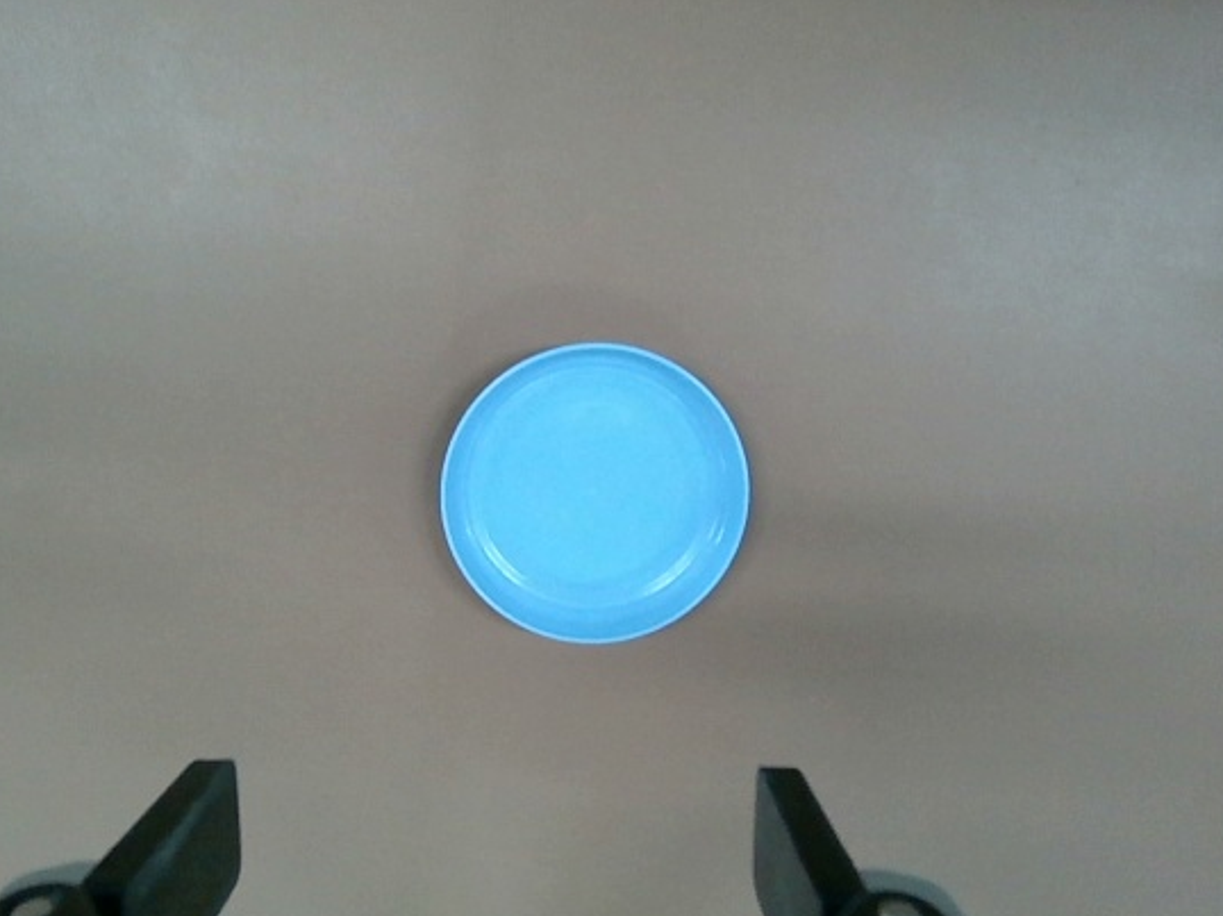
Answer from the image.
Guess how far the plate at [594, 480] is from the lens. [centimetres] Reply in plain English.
The estimated depth of the plate at [594, 480] from the camera is 57.6 cm.
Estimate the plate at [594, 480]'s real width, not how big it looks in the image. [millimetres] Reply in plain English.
The plate at [594, 480] has a width of 198 mm.
